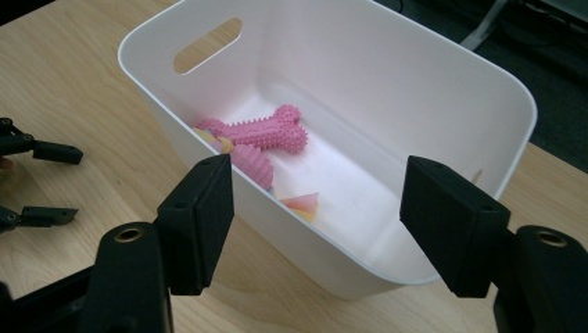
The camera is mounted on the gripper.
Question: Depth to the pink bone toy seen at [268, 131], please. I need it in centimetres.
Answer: Approximately 31.5 cm

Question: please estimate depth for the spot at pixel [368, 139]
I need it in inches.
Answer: Approximately 13.4 in

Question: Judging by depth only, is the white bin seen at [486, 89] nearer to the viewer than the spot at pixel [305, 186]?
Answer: Yes

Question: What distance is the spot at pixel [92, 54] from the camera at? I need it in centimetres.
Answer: Approximately 40.8 cm

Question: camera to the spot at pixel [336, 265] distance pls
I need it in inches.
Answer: Approximately 6.8 in

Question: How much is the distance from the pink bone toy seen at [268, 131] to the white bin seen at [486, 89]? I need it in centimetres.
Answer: Approximately 19.4 cm

